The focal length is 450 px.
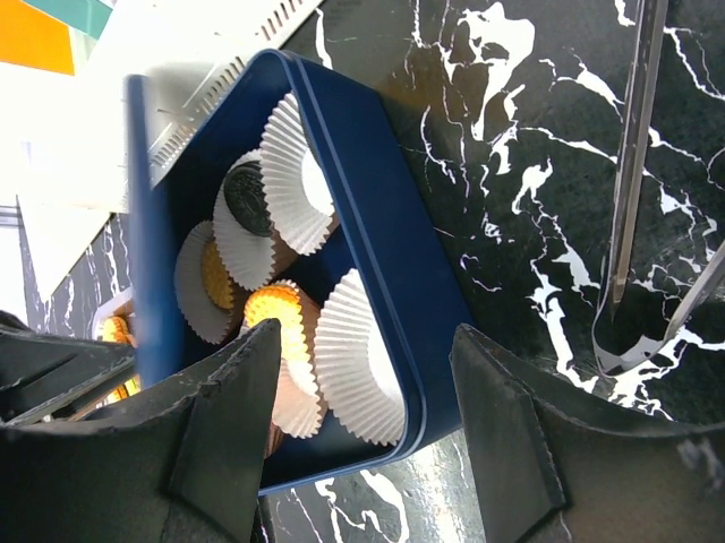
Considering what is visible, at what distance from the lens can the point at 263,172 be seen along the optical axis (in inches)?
9.27

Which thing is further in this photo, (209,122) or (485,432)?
(209,122)

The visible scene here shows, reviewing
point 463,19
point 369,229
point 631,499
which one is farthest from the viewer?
point 463,19

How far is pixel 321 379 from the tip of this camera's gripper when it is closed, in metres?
0.076

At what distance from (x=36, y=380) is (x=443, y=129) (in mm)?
286

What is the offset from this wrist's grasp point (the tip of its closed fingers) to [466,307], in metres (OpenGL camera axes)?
(0.045, 0.006, -0.045)

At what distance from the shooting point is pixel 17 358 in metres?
0.275

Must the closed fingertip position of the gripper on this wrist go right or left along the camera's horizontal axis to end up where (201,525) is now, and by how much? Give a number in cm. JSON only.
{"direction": "left", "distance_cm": 2.9}

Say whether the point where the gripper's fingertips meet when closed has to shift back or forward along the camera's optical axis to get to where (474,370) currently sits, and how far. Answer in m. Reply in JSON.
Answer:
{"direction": "back", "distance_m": 0.032}

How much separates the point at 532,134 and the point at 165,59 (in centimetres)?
22.2

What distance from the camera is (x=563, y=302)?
0.169 metres

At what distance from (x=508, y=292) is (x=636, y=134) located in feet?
0.240

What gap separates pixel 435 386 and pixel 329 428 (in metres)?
0.101

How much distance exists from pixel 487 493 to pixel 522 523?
2.5 centimetres

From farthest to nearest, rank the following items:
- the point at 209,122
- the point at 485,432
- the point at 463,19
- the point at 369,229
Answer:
the point at 209,122, the point at 463,19, the point at 369,229, the point at 485,432

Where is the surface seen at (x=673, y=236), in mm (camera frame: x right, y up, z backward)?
(102, 13, -145)

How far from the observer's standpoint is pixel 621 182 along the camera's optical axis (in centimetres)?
15.5

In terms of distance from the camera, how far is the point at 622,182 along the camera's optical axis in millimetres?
155

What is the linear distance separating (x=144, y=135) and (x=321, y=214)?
0.114 meters

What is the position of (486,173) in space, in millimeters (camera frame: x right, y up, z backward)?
(51, 44, -189)

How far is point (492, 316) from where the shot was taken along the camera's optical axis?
0.188m

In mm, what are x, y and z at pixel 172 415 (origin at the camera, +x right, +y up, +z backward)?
(-32, -23, -74)

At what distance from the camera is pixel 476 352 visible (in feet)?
0.378

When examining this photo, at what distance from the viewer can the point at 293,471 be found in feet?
0.738

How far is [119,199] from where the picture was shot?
0.408 m

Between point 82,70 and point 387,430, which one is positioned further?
point 82,70

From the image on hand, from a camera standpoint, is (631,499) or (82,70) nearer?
(631,499)
